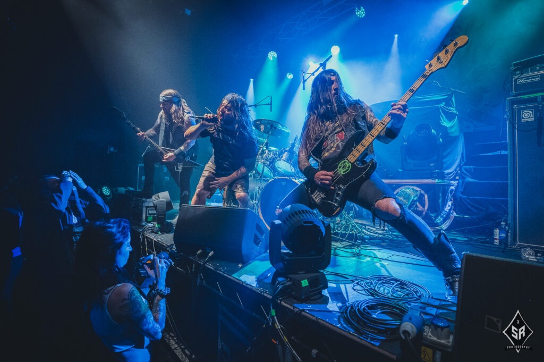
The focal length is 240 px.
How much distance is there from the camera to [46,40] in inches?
279

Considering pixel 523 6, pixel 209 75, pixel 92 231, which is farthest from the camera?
pixel 209 75

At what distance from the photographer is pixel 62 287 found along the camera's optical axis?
4.45 metres

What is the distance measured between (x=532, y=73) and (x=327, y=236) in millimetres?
4163

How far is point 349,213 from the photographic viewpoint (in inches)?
253

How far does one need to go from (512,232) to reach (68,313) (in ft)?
23.3

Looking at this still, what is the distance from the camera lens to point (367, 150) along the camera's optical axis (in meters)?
2.52

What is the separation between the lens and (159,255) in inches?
111

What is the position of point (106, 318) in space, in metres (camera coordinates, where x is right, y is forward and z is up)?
(-1.45, 2.10, -1.21)

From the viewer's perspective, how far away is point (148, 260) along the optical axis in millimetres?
2656

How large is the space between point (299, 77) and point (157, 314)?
1117 centimetres

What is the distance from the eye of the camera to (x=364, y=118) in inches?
108

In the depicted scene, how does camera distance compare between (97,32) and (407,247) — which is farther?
(97,32)

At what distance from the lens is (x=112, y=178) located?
807 centimetres

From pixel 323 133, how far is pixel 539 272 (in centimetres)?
228

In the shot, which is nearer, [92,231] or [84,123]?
[92,231]

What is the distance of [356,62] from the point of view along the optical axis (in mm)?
10336

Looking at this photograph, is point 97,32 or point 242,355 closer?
point 242,355

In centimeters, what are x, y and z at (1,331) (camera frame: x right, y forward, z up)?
(-379, 336, -210)

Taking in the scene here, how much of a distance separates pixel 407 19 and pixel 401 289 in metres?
9.77

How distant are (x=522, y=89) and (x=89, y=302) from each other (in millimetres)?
6134

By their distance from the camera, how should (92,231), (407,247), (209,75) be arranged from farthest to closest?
(209,75)
(407,247)
(92,231)

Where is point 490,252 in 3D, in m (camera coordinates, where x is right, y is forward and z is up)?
(3.44, 3.78, -1.12)
